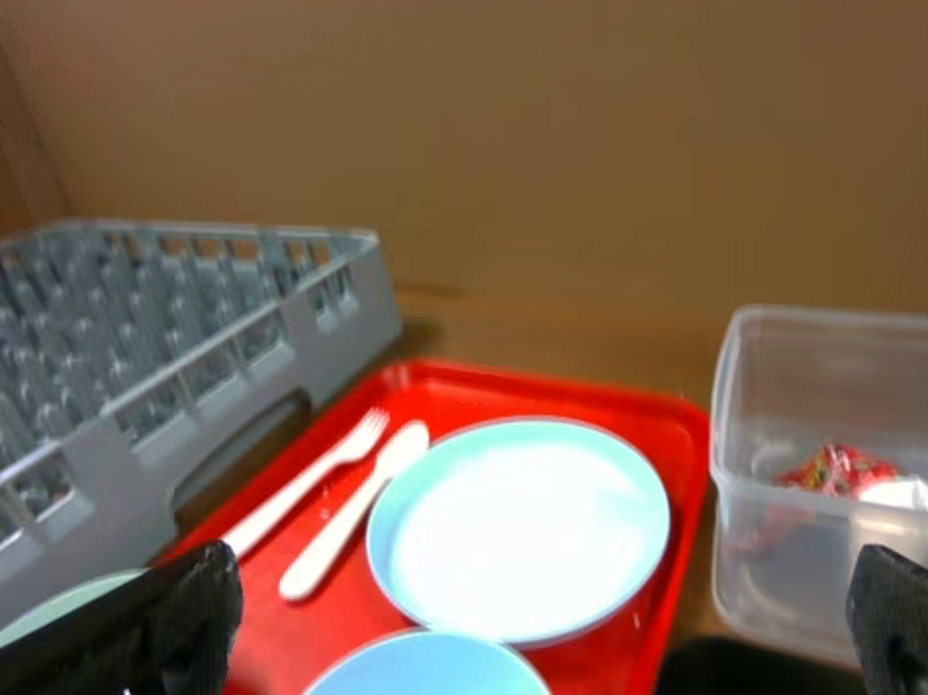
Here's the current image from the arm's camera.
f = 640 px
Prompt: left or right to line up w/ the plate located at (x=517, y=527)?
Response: left

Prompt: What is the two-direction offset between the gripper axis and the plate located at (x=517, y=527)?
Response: 0.018m to the left, 0.202m down

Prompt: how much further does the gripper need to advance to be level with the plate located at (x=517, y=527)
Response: 0.243m

